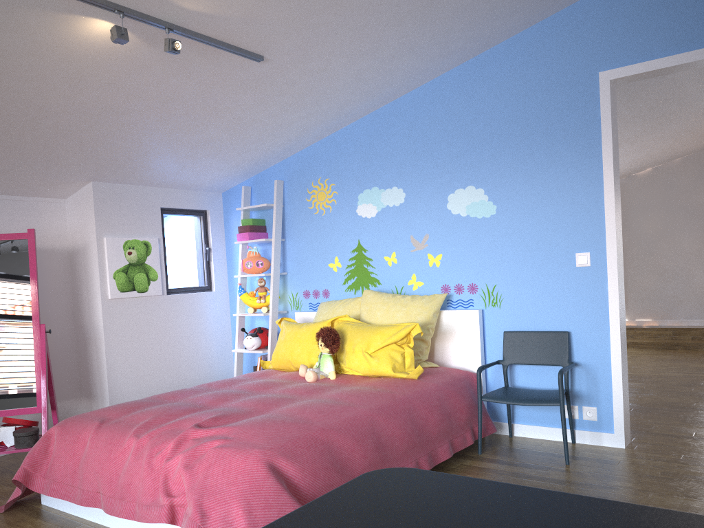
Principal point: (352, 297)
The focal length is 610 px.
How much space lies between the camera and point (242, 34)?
2.95 metres

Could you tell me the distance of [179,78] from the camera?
320 cm

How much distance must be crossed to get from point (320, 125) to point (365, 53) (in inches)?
36.8

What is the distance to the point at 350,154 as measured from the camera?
445 cm

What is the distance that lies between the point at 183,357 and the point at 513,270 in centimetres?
269

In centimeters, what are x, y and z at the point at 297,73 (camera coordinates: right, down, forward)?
(-31, -128, 348)

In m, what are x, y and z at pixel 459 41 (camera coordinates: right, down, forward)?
(0.63, -1.51, 3.58)

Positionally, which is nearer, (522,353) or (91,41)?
(91,41)

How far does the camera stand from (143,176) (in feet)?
14.6

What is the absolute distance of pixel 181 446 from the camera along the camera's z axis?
2.53 meters

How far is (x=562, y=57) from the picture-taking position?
11.6ft

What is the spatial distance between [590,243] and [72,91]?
2911mm

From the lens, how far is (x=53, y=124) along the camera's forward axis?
3.36 m

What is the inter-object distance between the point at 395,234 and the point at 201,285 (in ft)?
6.01

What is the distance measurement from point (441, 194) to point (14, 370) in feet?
9.51

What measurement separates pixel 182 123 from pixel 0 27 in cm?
133

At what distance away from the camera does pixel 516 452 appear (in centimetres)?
352

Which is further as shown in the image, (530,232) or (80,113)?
(530,232)

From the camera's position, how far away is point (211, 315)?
16.9 ft

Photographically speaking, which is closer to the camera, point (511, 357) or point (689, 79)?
point (511, 357)

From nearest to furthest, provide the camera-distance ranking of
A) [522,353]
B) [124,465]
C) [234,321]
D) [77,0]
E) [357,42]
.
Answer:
[77,0] → [124,465] → [357,42] → [522,353] → [234,321]

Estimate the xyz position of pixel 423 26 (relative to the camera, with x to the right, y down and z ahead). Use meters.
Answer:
(0.39, -1.47, 3.31)

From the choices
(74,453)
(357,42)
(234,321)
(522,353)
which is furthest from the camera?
(234,321)
